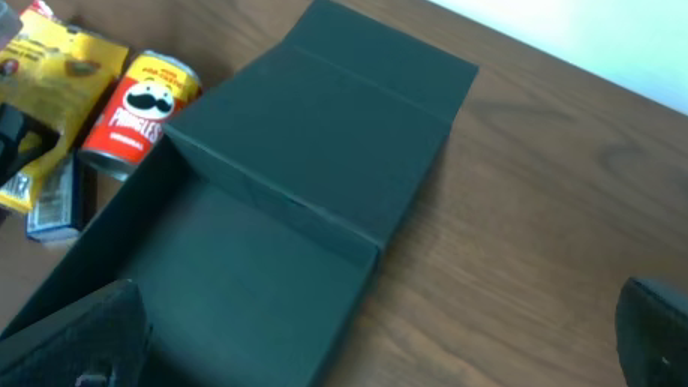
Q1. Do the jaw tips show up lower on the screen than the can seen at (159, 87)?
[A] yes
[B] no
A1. [A]

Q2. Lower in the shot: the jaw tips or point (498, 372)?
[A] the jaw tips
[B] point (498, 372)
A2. [B]

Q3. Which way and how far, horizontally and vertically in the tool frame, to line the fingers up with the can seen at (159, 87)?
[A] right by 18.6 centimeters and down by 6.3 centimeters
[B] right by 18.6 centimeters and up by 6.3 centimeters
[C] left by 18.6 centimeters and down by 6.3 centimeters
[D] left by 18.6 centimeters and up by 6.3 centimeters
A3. [C]

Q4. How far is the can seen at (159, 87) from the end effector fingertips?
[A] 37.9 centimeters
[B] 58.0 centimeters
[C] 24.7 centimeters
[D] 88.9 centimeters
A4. [A]

